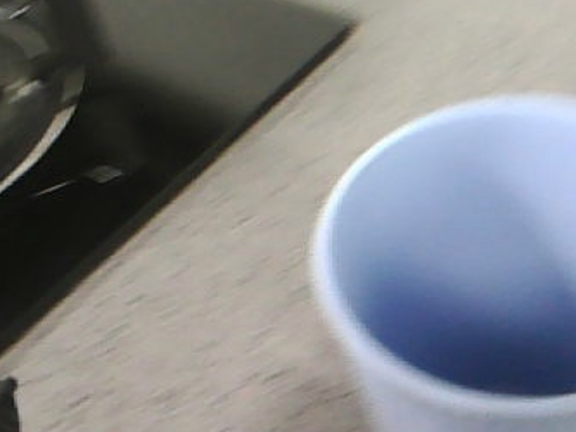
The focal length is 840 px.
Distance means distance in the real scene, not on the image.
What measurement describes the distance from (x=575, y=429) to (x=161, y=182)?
0.233 m

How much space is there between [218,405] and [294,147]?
0.128 metres

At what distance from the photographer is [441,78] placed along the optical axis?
15.06 inches

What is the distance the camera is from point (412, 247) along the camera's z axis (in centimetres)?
21.4

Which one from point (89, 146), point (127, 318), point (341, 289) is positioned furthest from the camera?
point (89, 146)

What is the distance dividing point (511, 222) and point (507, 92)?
0.534 ft

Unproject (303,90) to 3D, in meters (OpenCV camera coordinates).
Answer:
(0.007, -0.059, 0.395)

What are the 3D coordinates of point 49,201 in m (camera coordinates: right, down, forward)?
(-0.098, -0.006, 0.360)

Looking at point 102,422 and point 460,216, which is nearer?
point 460,216

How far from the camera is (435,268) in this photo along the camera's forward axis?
0.222 m

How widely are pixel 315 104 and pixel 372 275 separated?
19.4 cm

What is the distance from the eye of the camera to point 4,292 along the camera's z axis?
328mm

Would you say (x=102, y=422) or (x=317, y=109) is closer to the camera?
(x=102, y=422)

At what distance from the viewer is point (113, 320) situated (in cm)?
32.0

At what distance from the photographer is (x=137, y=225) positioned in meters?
0.348

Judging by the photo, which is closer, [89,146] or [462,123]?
[462,123]

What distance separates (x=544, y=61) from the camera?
1.235ft

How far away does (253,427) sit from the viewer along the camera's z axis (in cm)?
27.8

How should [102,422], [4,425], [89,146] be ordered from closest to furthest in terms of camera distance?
[4,425], [102,422], [89,146]

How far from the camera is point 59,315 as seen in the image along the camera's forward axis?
0.326 metres

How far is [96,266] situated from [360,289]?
6.59 inches

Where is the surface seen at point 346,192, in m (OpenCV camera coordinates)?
(0.013, -0.005, 0.191)

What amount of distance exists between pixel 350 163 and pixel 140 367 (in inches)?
4.77
